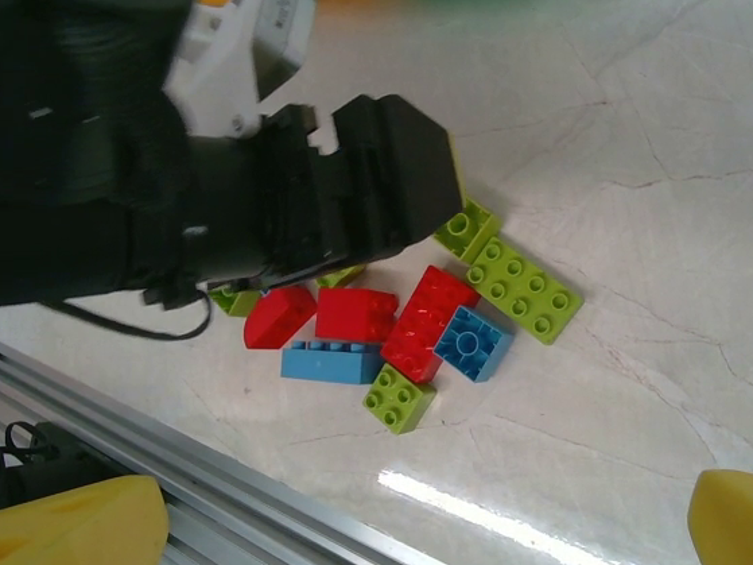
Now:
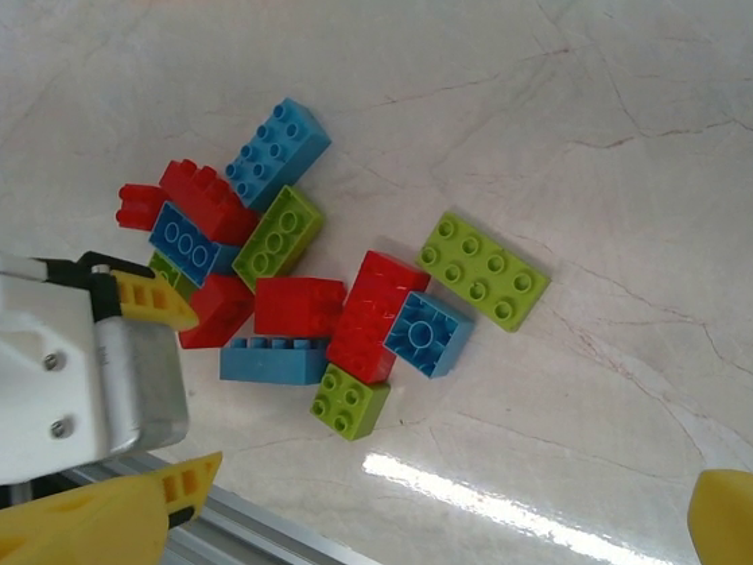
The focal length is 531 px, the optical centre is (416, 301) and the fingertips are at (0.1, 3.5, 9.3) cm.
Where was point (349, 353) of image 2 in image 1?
[404, 356]
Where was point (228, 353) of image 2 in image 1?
[289, 354]
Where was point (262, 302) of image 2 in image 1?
[323, 310]
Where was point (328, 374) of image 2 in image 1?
[383, 373]
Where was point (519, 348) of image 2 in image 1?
[554, 359]
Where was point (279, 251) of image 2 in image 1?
[342, 266]
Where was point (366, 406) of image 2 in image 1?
[415, 405]
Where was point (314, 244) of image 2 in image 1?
[375, 263]
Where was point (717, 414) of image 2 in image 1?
[729, 423]
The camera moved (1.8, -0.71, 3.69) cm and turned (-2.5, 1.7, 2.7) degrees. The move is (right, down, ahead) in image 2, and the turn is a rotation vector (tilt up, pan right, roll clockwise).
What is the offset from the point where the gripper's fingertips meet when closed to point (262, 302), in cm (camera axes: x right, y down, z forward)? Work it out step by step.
Match in image 1: (323, 310)
Lens distortion: small
Without the rotation = (323, 310) rotated by (2.5, -1.7, -2.7) degrees = (307, 292)
Disparity in x = 307 - 262 = 45 px
Pixels from centre = 307 - 416 = -109 px
Depth = (focal length × move right - pixels from centre × move ahead) / disparity = (531 × 1.8 - (-109) × 3.69) / 45 = (955.8 - (-402.21)) / 45 = 1358.01 / 45 = 30.2 cm
Right of the camera = (x - centre x) × depth / focal length = (262 - 416) × 30.2 / 531 = -8.8 cm
Down from the camera = (y - centre y) × depth / focal length = (302 - 301) × 30.2 / 531 = 0.1 cm
Offset = (right, down, depth) - fingertips = (-8.8, 0.1, 30.2) - (0.1, 3.5, 9.3) = (-8.9, -3.4, 20.9) cm
Between the fingers? no
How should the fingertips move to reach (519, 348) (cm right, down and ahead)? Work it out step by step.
Match in image 1: (554, 359)
Lens distortion: small
Without the rotation = (554, 359) rotated by (2.5, -1.7, -2.7) degrees = (539, 329)
Disparity in x = 539 - 519 = 20 px
Pixels from centre = 539 - 416 = 123 px
Depth = (focal length × move right - pixels from centre × move ahead) / disparity = (531 × 1.8 - 123 × 3.69) / 20 = (955.8 - 453.87) / 20 = 501.93 / 20 = 25.1 cm
Right of the camera = (x - centre x) × depth / focal length = (519 - 416) × 25.1 / 531 = 4.9 cm
Down from the camera = (y - centre y) × depth / focal length = (348 - 301) × 25.1 / 531 = 2.2 cm
Offset = (right, down, depth) - fingertips = (4.9, 2.2, 25.1) - (0.1, 3.5, 9.3) = (4.8, -1.3, 15.8) cm
Between the fingers? no
